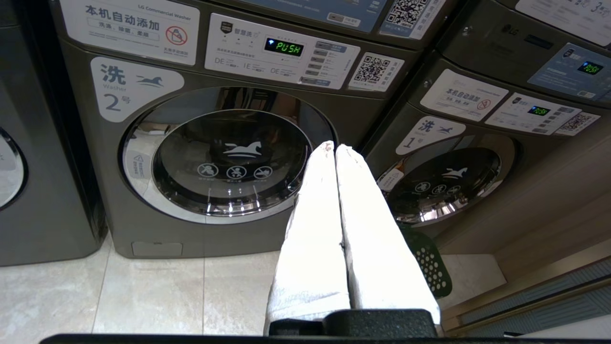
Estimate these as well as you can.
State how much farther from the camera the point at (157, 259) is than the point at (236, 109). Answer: Approximately 480 millimeters.
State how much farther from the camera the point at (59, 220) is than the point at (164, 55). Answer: Approximately 336 millimeters.
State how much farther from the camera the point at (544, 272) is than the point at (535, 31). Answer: Approximately 402 millimeters.
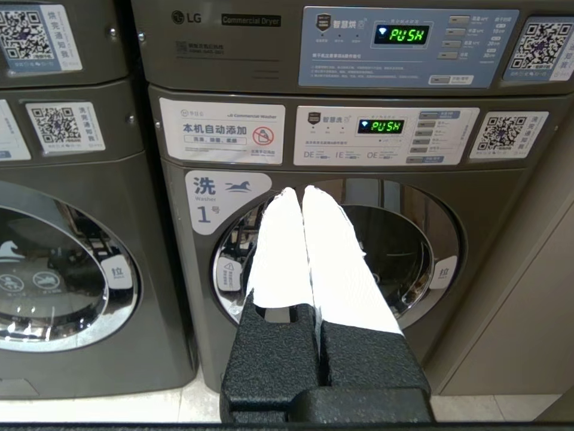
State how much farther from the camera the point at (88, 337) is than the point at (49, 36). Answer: Approximately 425 millimeters.
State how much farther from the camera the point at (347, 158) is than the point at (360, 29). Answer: Approximately 129 millimeters.
